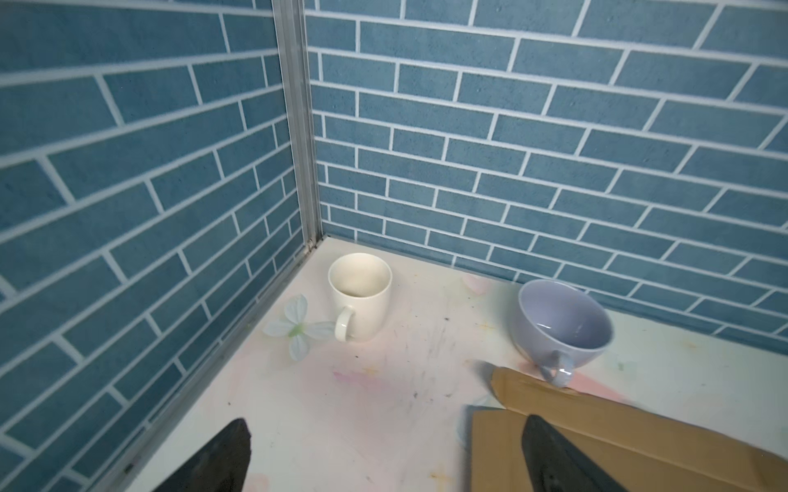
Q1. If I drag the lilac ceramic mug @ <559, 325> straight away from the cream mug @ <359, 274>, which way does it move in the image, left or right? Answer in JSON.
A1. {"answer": "right"}

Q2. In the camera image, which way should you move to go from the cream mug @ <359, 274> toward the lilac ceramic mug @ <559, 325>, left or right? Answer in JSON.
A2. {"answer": "right"}

